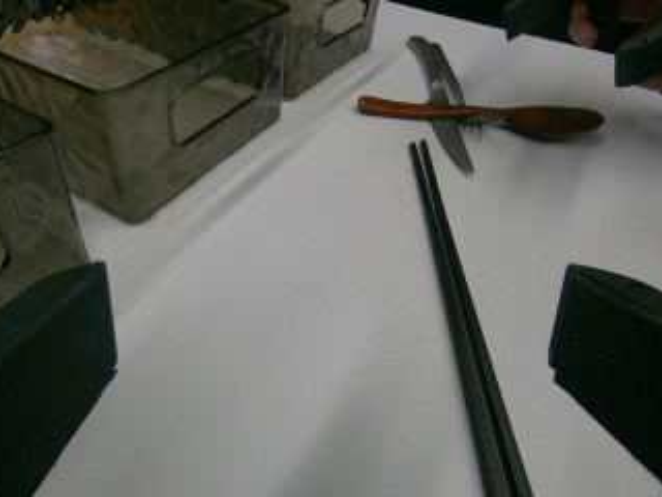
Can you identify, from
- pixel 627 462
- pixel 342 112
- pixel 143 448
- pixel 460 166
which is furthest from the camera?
pixel 342 112

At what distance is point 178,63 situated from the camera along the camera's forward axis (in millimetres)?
208

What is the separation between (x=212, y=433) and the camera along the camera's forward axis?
0.165 m

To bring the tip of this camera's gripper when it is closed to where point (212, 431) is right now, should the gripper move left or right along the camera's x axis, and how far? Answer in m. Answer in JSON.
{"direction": "left", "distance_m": 0.044}

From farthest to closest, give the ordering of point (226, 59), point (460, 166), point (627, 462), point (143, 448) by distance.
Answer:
point (460, 166) > point (226, 59) > point (627, 462) > point (143, 448)

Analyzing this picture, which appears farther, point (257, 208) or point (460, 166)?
point (460, 166)

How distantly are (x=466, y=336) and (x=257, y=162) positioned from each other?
16.5 centimetres

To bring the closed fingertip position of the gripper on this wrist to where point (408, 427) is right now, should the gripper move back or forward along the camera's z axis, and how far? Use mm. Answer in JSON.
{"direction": "forward", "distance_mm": 64}

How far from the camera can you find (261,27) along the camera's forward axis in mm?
257

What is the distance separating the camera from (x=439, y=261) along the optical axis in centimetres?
24.3

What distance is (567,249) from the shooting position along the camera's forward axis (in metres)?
0.266

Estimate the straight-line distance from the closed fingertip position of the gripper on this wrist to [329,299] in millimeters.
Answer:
106

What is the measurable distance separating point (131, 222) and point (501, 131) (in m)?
0.276

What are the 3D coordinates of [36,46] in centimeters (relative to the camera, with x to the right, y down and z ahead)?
(-25.6, -17.6, 36.7)

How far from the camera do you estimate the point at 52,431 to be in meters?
0.065

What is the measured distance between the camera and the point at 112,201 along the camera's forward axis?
227 millimetres

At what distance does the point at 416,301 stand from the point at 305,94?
0.212 metres

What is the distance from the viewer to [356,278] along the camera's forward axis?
0.754ft

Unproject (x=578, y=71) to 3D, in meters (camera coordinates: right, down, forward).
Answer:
(0.236, -0.170, 0.450)

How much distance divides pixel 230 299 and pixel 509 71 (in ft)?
1.193

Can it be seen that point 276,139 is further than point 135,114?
Yes

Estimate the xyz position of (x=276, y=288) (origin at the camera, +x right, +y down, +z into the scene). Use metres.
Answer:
(-0.027, 0.020, 0.218)

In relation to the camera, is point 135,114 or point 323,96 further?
point 323,96

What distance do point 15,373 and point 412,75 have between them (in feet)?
1.329

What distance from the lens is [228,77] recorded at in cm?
34.4

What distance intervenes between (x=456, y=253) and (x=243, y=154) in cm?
14.8

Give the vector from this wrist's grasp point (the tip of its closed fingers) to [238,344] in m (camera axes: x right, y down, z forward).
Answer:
(-0.040, 0.034, 0.080)
